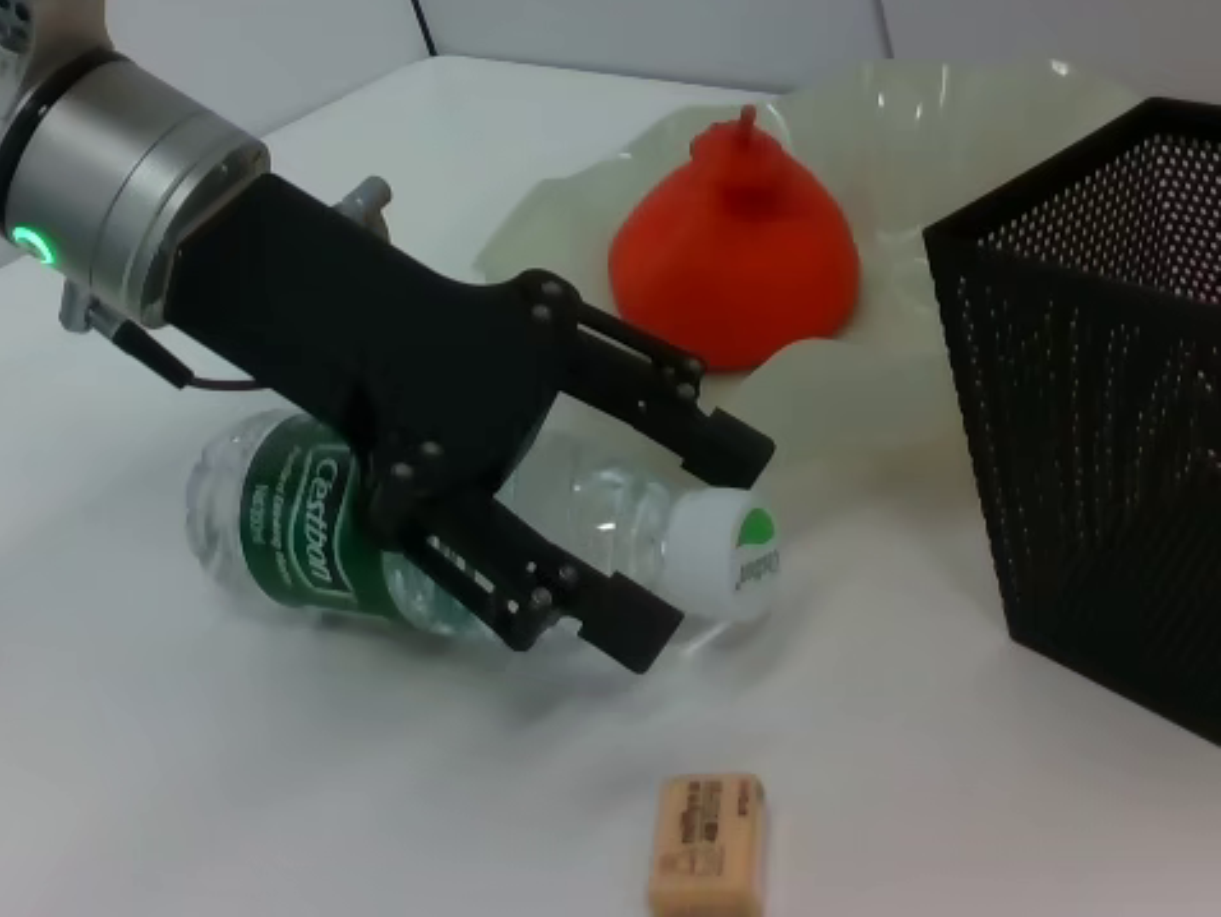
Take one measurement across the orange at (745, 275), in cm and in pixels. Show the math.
True size: about 7.4 cm
Opposite edges: (662, 182), (802, 338)
Apparent size = sqrt((802 - 662)^2 + (338 - 182)^2) = 210 px
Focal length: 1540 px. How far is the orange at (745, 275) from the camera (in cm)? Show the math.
Distance = focal length * true size / apparent size = 1540 * 7.4 / 210 = 54.3 cm
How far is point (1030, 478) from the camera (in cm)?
33.6
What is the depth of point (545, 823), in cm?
37.1
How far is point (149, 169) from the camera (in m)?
0.361
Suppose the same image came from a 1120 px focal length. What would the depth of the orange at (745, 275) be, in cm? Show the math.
Distance = focal length * true size / apparent size = 1120 * 7.4 / 210 = 39.5 cm
